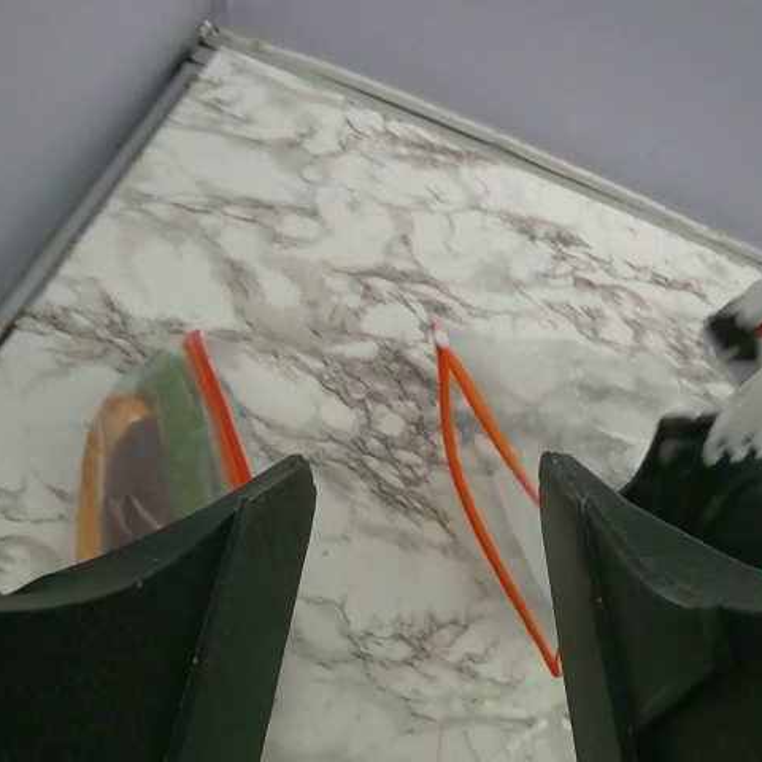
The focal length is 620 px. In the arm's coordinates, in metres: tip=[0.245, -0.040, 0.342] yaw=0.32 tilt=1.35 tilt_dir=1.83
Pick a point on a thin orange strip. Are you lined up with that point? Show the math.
Thin orange strip: pixel (229, 443)
Going straight down, the gripper lands at: (316, 623)
Gap right in the picture: about -0.060 m
Gap up in the picture: about 0.060 m
Picture right, in the arm's axes = (cos(yaw), sin(yaw)) = (cos(0.32), sin(0.32)) = (0.949, 0.315)
Picture up, in the arm's axes = (-sin(yaw), cos(yaw)) = (-0.315, 0.949)
Move = gap right * picture right + gap up * picture up = -0.060 * (0.949, 0.315) + 0.060 * (-0.315, 0.949) = (-0.076, 0.038) m
Target = tip + move = (0.245, -0.040) + (-0.076, 0.038) = (0.169, -0.002) m
Length of the move = sqrt((-0.076)^2 + 0.038^2) = 0.085 m
Lined up (within 0.02 m)? 0.085 >= 0.02, so no
